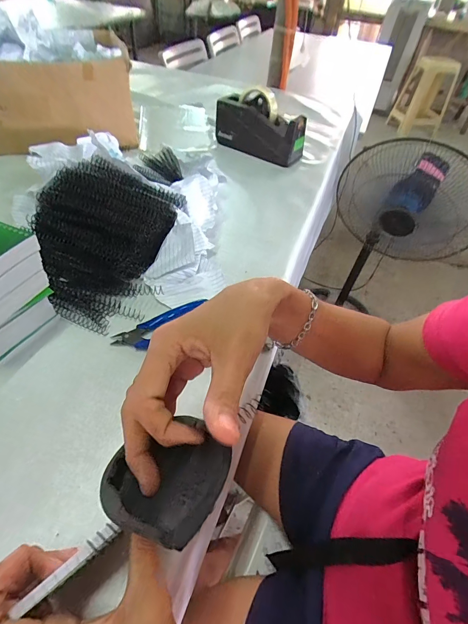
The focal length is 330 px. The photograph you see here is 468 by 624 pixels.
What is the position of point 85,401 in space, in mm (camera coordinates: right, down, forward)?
(-151, 91, 331)

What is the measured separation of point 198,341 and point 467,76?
102.59 inches

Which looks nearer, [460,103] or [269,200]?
[269,200]

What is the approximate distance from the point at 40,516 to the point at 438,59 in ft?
8.149

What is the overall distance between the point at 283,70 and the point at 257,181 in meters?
0.771

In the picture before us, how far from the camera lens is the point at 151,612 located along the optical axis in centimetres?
19.5

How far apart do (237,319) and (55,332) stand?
0.891 feet

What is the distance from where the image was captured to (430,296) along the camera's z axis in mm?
1625

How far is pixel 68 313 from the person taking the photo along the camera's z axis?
39.7cm

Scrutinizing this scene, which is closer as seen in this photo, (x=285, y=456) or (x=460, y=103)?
(x=285, y=456)

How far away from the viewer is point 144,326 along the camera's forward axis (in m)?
0.395

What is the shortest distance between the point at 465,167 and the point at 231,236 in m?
0.588

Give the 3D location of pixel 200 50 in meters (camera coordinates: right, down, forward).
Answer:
(-0.163, -1.261, 1.573)

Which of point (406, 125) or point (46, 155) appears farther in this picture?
point (406, 125)

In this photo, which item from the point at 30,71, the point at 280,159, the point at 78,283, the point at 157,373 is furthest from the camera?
the point at 280,159

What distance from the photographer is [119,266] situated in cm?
42.3

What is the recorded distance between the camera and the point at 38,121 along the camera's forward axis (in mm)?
603

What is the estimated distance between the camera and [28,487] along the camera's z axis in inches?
10.99

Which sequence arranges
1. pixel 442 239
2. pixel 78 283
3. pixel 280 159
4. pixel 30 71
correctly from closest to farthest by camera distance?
pixel 78 283 < pixel 30 71 < pixel 280 159 < pixel 442 239

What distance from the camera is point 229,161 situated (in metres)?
0.704

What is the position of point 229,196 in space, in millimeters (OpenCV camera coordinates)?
(-9, -215, 606)

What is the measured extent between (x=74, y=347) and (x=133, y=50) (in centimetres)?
241.9

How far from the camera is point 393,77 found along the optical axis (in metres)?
1.804
